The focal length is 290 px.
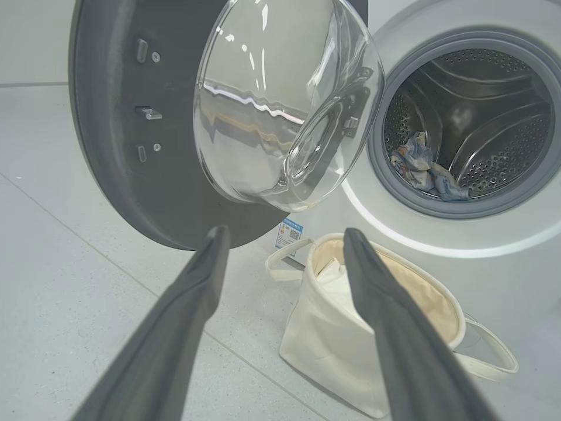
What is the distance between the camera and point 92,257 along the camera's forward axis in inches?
29.24

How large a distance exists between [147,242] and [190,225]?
547 millimetres

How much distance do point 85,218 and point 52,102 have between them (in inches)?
48.06

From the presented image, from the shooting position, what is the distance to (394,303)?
6.9 centimetres

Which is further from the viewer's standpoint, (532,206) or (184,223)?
(532,206)

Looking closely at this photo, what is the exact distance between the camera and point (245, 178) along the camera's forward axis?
1.100ft

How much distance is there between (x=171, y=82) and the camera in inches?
10.06

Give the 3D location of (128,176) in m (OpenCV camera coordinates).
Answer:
(-0.135, -0.030, 0.261)

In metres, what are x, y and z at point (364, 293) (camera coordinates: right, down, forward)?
(0.023, 0.023, 0.080)

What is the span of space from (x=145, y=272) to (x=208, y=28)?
2.077 feet

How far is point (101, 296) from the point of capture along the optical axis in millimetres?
654

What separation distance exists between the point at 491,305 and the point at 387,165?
364mm

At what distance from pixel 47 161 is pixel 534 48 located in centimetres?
143.2

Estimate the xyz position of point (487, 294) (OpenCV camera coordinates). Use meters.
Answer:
(0.427, 0.176, 0.575)

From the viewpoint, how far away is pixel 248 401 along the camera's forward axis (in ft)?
1.73

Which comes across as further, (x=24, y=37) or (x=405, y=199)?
(x=24, y=37)

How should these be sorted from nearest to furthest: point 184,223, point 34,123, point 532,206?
point 184,223 < point 532,206 < point 34,123

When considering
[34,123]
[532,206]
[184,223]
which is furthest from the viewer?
[34,123]

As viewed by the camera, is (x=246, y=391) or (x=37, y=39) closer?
(x=246, y=391)

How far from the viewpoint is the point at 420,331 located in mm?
62

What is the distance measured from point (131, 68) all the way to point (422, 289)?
63.1 centimetres

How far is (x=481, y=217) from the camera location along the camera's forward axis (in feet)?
1.79

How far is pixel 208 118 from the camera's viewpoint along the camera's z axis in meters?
0.29
